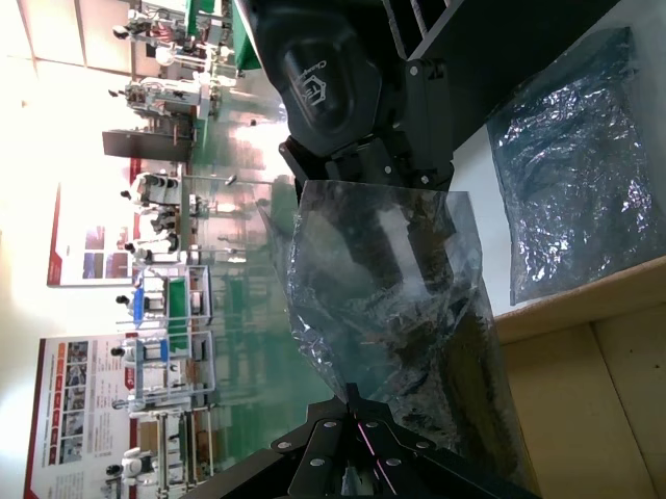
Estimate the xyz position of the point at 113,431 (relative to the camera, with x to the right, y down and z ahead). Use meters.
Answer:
(-3.283, 2.804, 6.135)

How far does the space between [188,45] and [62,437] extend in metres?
5.808

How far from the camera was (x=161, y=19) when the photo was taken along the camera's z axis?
4.515m

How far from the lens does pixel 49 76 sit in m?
6.715

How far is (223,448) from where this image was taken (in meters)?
5.558

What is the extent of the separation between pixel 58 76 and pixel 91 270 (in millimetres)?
3318

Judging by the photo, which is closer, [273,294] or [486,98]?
[486,98]

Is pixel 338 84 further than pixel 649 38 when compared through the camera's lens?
No

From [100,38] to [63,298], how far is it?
13.498ft

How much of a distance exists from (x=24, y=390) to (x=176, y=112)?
15.562ft

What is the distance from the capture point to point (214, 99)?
5643 mm

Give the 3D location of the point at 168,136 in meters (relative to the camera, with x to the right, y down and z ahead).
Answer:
(-2.792, -1.910, 6.999)

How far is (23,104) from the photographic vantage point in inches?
259.47

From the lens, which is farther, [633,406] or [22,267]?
[22,267]

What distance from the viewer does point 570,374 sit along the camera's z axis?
0.403 meters

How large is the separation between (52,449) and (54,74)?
5922 mm

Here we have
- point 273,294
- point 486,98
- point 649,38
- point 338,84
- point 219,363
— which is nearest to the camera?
point 338,84

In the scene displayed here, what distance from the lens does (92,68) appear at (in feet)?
22.639

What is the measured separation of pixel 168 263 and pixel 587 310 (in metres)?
6.579

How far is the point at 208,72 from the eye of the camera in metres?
5.484

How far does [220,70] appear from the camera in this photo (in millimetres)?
5404

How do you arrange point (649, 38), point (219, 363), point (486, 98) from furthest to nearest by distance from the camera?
point (219, 363) > point (486, 98) > point (649, 38)

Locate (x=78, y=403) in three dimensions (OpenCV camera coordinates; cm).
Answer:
(-379.6, 236.2, 609.2)
